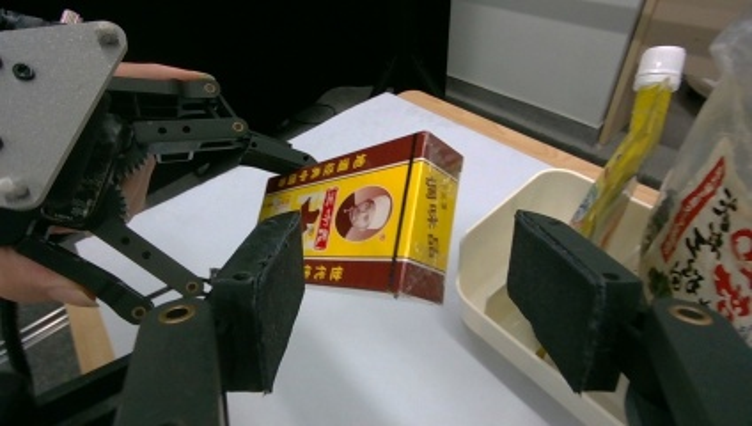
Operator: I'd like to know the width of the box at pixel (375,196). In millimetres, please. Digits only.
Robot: 56
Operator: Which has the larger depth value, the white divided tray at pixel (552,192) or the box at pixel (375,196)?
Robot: white divided tray
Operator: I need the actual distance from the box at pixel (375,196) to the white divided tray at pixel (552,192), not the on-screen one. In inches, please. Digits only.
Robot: 9.9
